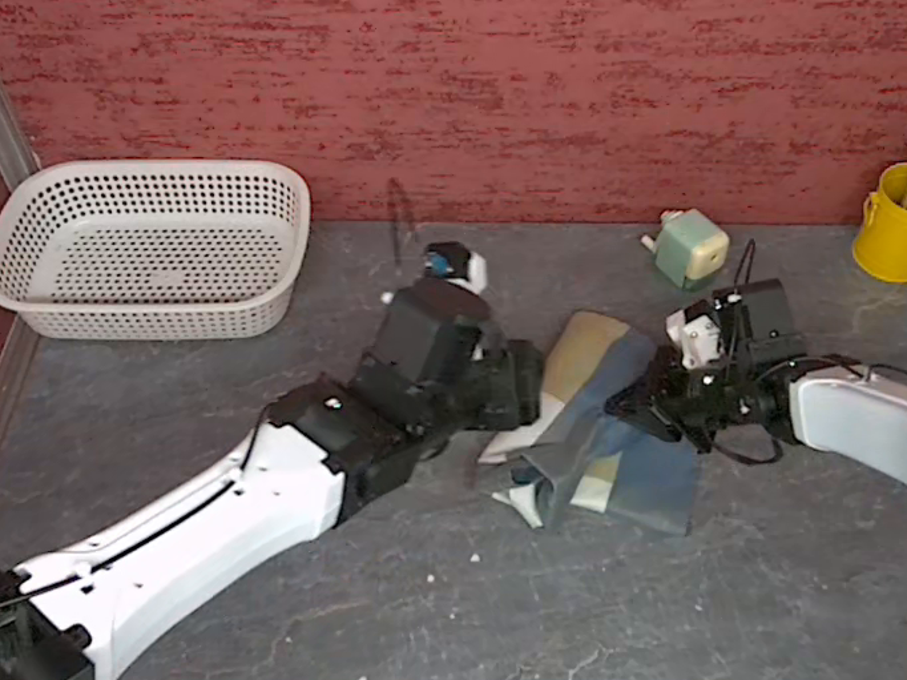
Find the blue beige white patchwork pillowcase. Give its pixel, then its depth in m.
(573, 453), 0.935 m
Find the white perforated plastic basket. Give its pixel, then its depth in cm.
(197, 245), 121.1 cm
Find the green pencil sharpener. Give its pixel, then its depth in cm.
(688, 249), 112.3 cm
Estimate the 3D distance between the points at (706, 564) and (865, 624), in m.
0.153
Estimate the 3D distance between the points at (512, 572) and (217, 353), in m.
0.426
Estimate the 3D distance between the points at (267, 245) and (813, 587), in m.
0.739
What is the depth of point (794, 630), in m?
0.911
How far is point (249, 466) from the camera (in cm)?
54.9
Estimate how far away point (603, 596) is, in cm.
92.6
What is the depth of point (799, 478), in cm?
101.6
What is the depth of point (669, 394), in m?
0.904
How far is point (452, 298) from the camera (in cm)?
65.1
